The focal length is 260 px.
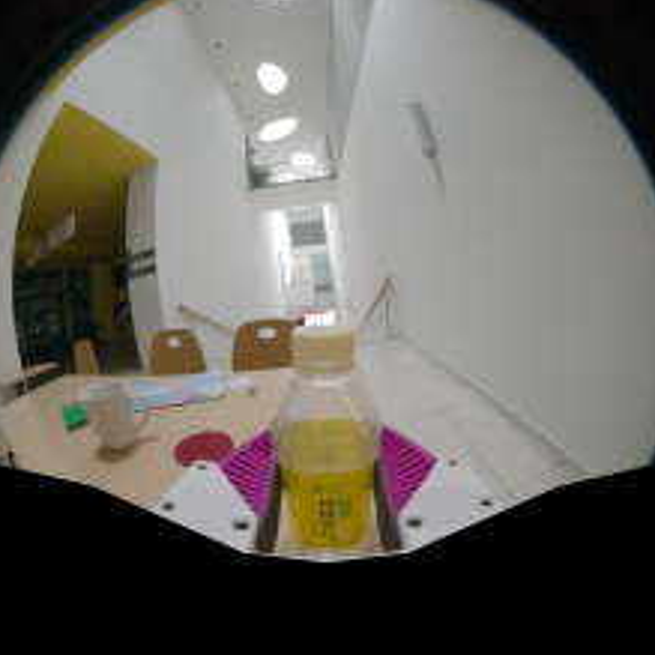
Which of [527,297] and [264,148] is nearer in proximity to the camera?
[527,297]

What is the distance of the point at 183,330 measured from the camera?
1.208 meters

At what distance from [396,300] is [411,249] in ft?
3.412

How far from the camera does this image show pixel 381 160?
308.0 cm

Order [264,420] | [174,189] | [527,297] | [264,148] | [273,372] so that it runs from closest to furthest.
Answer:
1. [264,420]
2. [273,372]
3. [527,297]
4. [174,189]
5. [264,148]

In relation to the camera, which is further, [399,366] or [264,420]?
[399,366]

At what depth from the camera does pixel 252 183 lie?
20.355ft

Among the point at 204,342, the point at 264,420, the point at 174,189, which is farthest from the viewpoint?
the point at 204,342

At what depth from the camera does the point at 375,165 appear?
3.371 metres

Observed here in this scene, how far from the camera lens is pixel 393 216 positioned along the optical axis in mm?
3186

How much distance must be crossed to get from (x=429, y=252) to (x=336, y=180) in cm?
493.5

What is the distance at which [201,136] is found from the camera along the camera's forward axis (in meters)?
3.711

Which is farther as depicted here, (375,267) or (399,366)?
(375,267)

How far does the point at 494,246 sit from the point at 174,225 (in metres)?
4.293

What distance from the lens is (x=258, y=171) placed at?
614.6 centimetres

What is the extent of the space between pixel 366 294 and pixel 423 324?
2707 millimetres

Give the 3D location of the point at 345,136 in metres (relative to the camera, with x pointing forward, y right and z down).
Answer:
(4.618, 0.401, -4.210)

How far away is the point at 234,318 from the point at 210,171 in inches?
129.57

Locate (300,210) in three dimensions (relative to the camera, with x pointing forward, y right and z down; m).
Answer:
(6.450, -0.711, -3.093)

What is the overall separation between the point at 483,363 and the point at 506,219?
43.53 inches

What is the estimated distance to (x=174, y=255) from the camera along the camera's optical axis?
140.95 inches

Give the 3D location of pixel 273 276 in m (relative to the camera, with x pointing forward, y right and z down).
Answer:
(6.555, -1.382, -1.307)

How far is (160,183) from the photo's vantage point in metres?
2.932
